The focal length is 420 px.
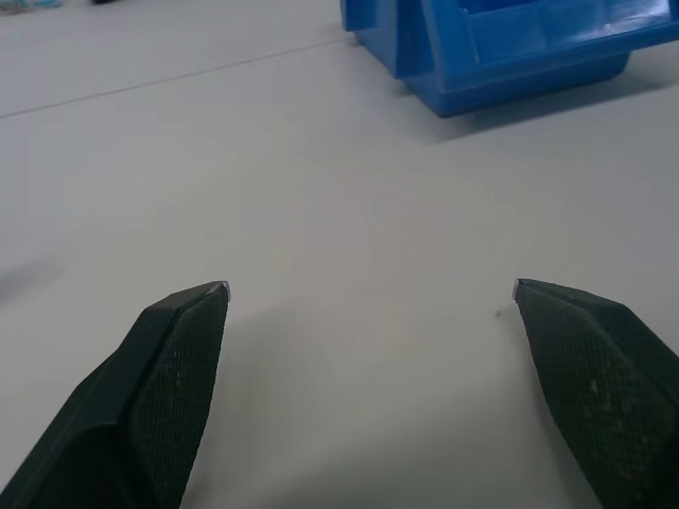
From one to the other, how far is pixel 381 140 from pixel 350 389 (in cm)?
11.7

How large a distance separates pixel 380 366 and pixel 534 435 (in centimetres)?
3.6

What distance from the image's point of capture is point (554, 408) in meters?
0.08

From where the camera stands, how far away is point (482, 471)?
8.3cm

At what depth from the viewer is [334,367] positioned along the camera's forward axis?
0.10 meters

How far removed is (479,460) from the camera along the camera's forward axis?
84 millimetres

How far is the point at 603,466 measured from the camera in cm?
6.7

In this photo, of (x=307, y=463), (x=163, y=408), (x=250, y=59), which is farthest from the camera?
(x=250, y=59)

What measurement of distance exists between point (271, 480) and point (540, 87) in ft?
0.65

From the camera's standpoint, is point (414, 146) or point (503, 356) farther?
point (414, 146)

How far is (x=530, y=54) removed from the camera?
16.2 centimetres

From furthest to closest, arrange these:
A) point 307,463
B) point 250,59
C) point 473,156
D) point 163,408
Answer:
point 250,59 → point 473,156 → point 307,463 → point 163,408

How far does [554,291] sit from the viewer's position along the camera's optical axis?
86mm

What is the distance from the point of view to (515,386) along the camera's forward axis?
95mm

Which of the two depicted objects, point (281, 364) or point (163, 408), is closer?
point (163, 408)

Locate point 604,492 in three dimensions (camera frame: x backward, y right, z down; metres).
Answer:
(-0.066, 0.043, 0.038)

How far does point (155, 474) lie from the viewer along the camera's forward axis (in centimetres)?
6.2

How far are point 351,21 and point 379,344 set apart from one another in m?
0.21

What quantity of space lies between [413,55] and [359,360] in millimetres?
142

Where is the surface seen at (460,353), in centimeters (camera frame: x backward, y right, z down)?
(-10.3, 3.0, 2.4)

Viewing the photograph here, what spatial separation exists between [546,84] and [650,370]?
0.563 feet

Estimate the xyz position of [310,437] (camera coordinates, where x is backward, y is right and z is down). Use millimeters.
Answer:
(-90, -6, 39)

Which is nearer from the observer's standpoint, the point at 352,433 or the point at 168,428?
the point at 168,428
